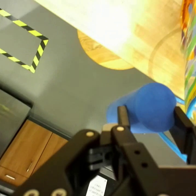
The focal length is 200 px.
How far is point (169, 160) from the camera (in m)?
2.528
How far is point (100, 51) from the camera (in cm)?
89.3
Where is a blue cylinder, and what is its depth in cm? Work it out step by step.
Position in the image: (154, 106)
Endpoints: (140, 133), (142, 86)
Apparent size = sqrt((142 - 140)^2 + (133 - 86)^2) = 47 px
True size ≈ 3.8 cm
Depth = focal length * true size / apparent size = 200 * 3.8 / 47 = 16.2 cm
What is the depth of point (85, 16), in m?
0.451
